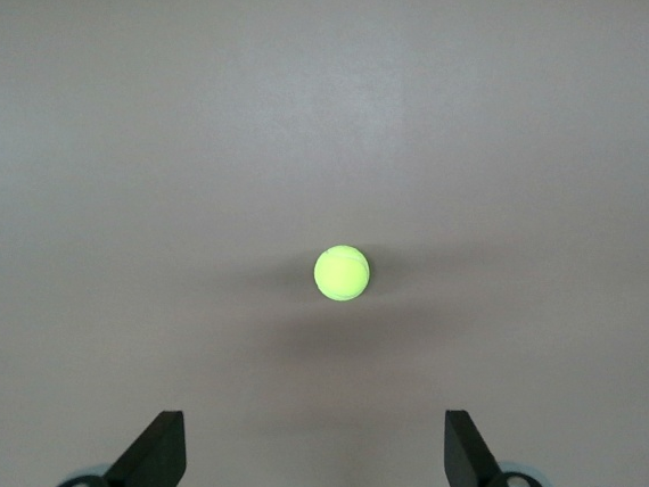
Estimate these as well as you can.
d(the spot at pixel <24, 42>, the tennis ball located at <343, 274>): 469 mm
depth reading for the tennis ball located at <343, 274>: 479 mm
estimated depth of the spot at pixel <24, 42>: 542 mm
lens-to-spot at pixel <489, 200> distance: 535 mm
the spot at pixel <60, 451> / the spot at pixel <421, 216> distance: 601 mm
